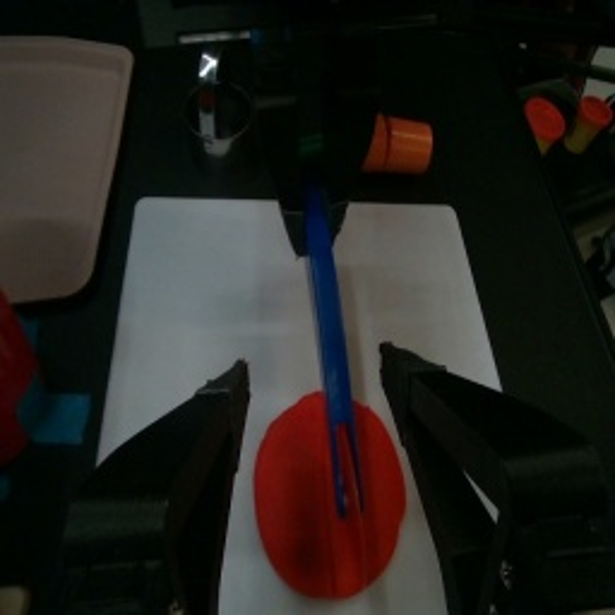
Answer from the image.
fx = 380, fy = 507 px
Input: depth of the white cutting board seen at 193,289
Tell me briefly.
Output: Somewhere near 0.288 meters.
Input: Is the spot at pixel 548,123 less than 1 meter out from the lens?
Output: yep
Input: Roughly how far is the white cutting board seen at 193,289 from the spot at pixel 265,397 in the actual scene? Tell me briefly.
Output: Somewhere around 0.086 meters.
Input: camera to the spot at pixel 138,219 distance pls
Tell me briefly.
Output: 0.305 meters.
